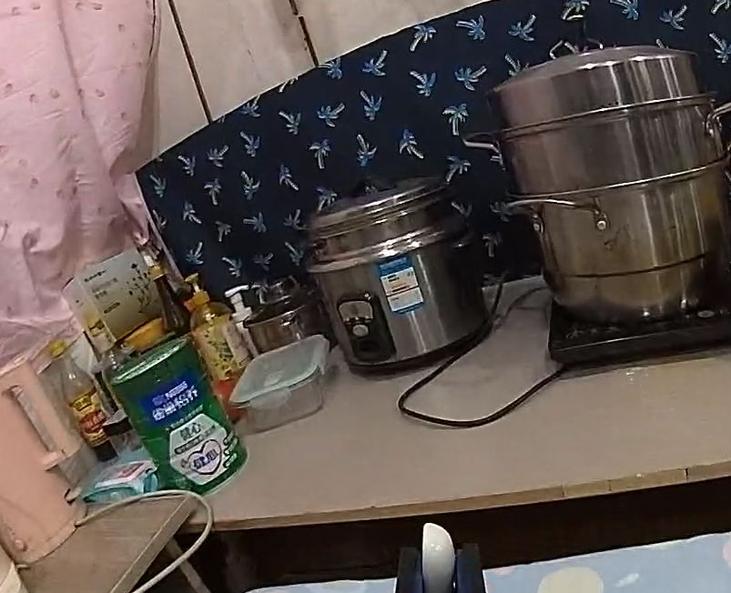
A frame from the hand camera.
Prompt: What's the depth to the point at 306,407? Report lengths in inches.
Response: 32.0 inches.

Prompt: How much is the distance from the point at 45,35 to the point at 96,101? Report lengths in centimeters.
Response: 20.3 centimeters.

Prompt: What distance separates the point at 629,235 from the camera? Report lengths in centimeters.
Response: 57.4 centimeters.

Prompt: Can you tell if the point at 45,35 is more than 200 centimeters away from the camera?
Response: No.

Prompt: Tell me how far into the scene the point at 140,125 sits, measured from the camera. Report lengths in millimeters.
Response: 1239 millimeters.

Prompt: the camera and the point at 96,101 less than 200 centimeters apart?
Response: Yes.

